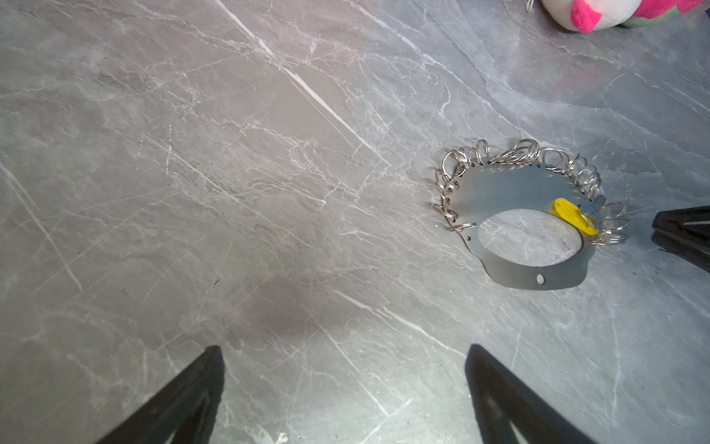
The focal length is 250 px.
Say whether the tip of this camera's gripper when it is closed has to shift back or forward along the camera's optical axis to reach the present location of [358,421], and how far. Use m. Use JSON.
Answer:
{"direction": "forward", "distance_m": 0.074}

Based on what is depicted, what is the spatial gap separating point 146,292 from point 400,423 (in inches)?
7.57

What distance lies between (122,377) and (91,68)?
0.731 feet

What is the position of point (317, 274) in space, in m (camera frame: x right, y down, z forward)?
(-0.022, 0.041, 0.189)

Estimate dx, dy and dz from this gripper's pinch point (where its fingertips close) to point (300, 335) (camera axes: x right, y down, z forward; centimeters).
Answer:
(-3.2, 2.7, 8.2)

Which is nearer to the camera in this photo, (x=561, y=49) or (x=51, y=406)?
(x=51, y=406)

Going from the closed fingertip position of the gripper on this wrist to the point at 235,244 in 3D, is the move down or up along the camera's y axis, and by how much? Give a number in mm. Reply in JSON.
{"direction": "up", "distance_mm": 32}

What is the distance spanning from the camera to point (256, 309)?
0.18 metres

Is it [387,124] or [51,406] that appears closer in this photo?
[51,406]

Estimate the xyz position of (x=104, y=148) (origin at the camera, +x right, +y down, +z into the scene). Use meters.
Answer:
(-0.181, -0.048, 0.187)

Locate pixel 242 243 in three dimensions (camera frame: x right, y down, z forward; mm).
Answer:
(-77, 18, 186)

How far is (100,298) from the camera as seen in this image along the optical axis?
161 mm

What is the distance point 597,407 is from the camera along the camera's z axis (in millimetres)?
200

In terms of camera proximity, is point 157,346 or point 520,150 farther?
point 520,150

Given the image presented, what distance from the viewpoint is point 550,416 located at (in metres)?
0.06

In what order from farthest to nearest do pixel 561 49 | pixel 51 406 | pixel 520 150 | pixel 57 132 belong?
pixel 561 49 → pixel 520 150 → pixel 57 132 → pixel 51 406

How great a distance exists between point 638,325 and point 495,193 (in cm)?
16.8

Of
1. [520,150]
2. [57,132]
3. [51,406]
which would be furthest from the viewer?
[520,150]

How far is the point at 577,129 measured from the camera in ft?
0.93

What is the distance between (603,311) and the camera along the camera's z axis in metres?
0.23

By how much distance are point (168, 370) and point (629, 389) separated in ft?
1.18

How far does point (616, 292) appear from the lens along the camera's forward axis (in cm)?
23.3

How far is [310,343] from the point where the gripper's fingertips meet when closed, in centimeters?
9.1

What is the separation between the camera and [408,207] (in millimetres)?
218

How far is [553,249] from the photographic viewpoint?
233 mm

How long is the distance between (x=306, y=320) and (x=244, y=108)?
0.17m

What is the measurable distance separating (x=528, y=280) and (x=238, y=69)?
315mm
